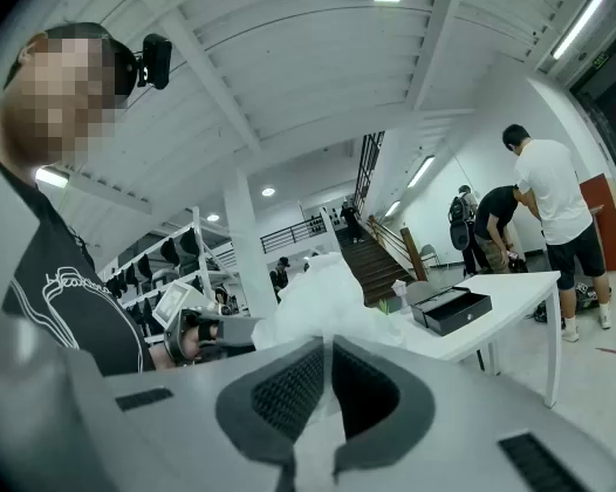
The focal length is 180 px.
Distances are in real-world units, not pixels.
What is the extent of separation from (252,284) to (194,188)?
1.505m

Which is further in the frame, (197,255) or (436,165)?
(436,165)

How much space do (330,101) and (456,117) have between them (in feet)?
7.694

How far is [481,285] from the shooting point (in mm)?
665

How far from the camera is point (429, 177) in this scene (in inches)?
134.20

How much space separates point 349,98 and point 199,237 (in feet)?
6.828

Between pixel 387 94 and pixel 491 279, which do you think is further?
pixel 387 94

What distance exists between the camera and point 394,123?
5.997 ft

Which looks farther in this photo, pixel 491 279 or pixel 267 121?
pixel 267 121

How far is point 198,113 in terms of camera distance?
1319mm

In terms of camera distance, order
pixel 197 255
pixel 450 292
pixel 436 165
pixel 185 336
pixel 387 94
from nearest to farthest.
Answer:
pixel 185 336 < pixel 450 292 < pixel 197 255 < pixel 387 94 < pixel 436 165

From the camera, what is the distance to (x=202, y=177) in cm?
205.5

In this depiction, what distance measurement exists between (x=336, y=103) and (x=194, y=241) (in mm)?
2012

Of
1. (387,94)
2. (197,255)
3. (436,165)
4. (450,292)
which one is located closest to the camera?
(450,292)

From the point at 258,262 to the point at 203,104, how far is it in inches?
62.54

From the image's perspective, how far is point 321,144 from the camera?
1.893 metres

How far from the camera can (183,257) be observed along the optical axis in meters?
1.363

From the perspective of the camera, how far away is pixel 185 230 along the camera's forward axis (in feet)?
4.350

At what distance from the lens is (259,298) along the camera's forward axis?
1623mm

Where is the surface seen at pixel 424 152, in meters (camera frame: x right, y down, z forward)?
(2.357, -1.970, 2.950)

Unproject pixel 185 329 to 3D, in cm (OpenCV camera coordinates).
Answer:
(-16.0, 10.5, 19.5)

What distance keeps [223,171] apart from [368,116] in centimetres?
189.0

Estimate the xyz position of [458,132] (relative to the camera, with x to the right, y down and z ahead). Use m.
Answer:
(2.555, -2.031, 2.126)
